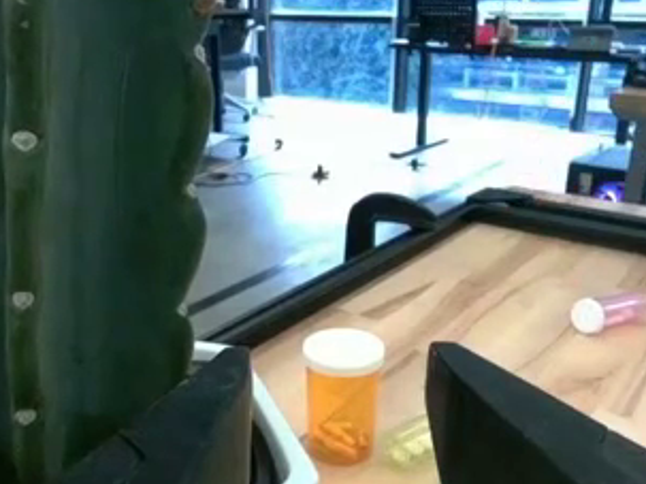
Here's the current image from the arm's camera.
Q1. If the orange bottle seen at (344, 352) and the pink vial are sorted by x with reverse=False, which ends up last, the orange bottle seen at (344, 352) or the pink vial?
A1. the pink vial

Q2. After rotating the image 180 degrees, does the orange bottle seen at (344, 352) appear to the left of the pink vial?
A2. no

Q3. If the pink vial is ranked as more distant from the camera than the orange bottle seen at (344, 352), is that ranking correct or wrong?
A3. correct

